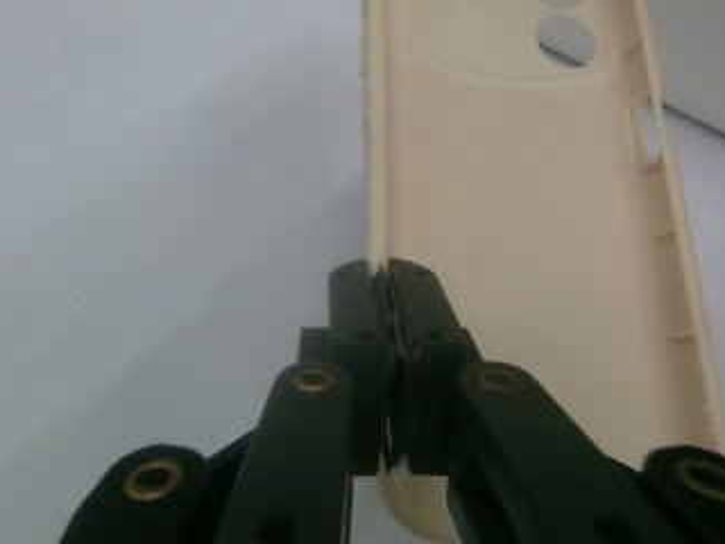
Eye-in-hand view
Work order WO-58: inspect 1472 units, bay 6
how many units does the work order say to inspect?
The work order says to inspect 1472 units.
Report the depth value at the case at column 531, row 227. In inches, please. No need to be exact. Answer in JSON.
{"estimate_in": 5}
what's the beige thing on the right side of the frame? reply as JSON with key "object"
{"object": "phone case"}
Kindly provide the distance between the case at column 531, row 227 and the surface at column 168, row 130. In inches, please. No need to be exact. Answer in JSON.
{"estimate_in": 6}
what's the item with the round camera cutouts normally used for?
It's normally used to protect a phone from scratches and drops.
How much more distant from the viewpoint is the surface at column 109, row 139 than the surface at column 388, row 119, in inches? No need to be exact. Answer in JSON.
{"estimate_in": 3}
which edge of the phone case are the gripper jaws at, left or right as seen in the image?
the left edge
